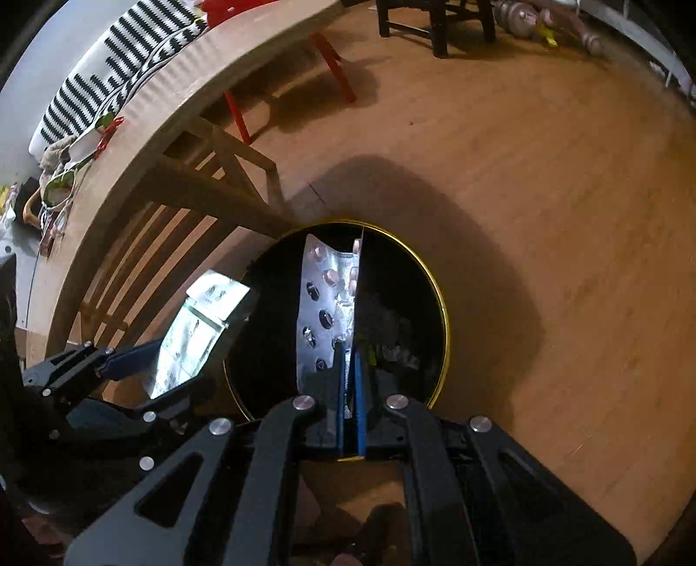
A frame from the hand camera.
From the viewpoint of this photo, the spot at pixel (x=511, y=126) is 53.9 centimeters away.
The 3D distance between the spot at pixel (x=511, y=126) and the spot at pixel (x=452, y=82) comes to 26.4 centimeters.
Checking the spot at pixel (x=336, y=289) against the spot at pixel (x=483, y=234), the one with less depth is the spot at pixel (x=336, y=289).
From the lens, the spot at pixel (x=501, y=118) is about 55.3 centimeters away.
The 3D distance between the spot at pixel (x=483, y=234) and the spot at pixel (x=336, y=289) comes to 46.6 centimeters.
